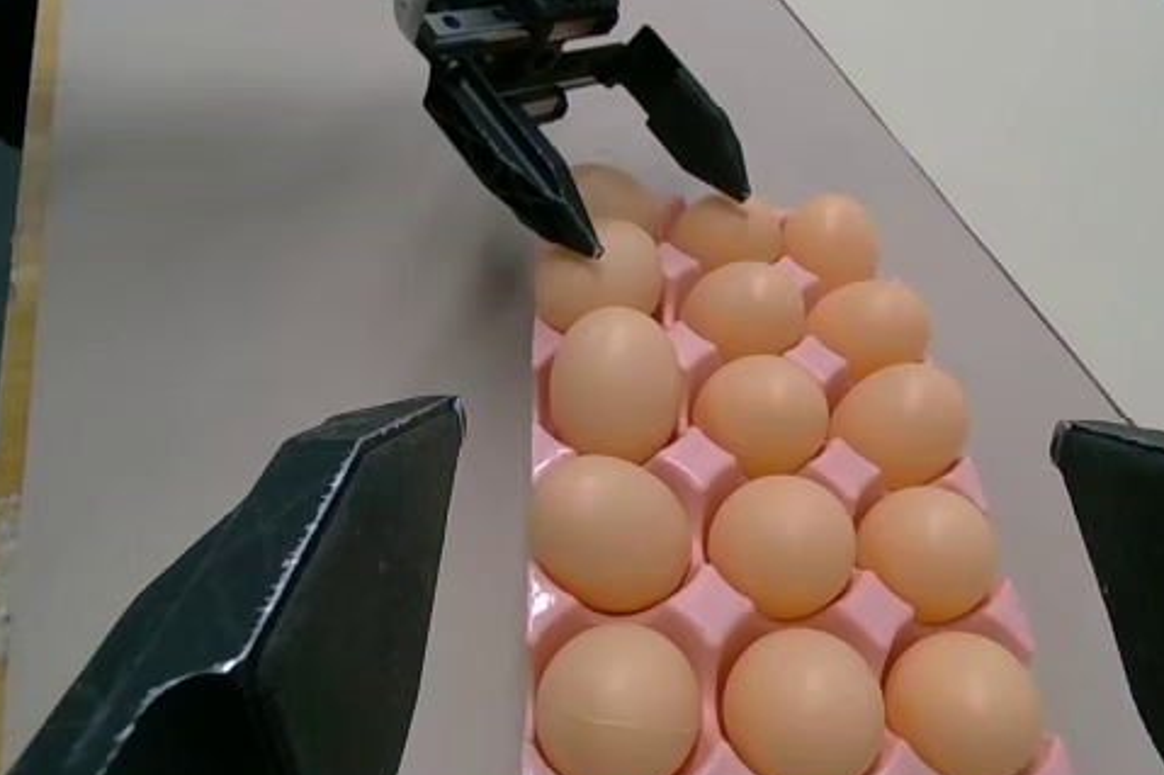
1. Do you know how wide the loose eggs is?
0.039 m.
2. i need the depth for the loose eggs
0.255 m.
